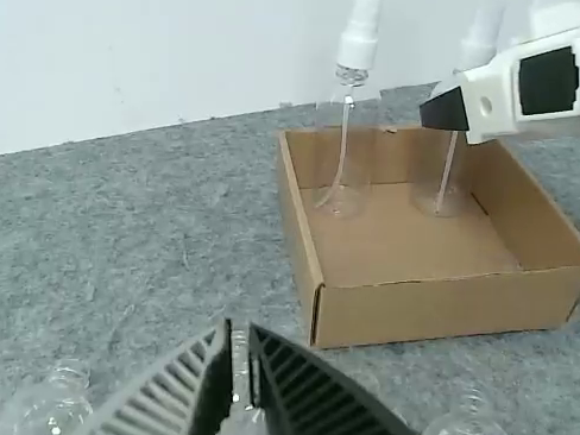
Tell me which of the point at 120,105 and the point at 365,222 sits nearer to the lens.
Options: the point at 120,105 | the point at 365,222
the point at 365,222
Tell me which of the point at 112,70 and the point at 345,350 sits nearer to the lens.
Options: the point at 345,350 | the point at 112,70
the point at 345,350
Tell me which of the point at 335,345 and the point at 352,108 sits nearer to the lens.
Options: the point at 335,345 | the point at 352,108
the point at 335,345
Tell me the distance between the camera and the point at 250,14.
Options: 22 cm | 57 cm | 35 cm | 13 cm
57 cm
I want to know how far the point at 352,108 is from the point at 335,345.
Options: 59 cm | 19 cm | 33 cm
19 cm
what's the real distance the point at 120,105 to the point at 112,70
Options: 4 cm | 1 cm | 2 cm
4 cm
